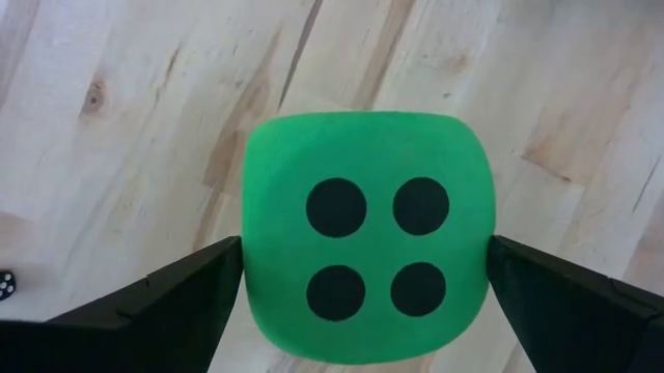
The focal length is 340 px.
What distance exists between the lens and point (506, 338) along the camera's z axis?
0.192 meters

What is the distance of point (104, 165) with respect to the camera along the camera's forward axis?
0.162 metres

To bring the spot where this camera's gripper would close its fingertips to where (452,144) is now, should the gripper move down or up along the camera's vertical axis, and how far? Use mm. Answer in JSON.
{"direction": "up", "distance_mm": 32}

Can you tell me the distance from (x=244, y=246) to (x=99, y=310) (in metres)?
0.041

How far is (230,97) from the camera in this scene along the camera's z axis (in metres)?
0.165

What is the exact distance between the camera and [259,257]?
95mm

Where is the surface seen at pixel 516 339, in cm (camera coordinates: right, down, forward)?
(10.5, 8.7, 19.2)

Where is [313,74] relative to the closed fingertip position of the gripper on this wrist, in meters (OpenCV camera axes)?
(-0.021, -0.077, 0.058)

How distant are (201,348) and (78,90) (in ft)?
0.479

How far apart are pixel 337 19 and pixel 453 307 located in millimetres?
141

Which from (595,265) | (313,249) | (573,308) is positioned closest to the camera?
(573,308)

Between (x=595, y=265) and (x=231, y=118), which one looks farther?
(x=595, y=265)

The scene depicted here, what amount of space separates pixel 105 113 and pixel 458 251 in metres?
0.168

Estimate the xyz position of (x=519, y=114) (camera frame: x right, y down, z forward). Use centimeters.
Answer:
(9.9, -4.0, 18.0)

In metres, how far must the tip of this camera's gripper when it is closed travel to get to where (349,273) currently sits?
0.015

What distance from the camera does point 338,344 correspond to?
9.9 cm

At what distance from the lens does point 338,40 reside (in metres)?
0.168

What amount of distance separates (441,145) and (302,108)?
9.1 centimetres

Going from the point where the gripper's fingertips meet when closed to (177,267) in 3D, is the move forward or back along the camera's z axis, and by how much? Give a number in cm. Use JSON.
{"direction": "back", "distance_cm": 2.9}

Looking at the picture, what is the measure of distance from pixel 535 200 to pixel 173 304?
18.7cm

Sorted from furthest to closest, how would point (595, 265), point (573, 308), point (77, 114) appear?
point (595, 265) → point (77, 114) → point (573, 308)

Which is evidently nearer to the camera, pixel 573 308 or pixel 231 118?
pixel 573 308

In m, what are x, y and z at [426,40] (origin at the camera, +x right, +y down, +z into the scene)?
(0.047, -0.076, 0.172)

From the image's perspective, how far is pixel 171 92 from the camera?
16.2 cm

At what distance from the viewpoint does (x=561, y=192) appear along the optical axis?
186mm

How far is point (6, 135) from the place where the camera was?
0.514ft

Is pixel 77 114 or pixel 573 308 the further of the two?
pixel 77 114
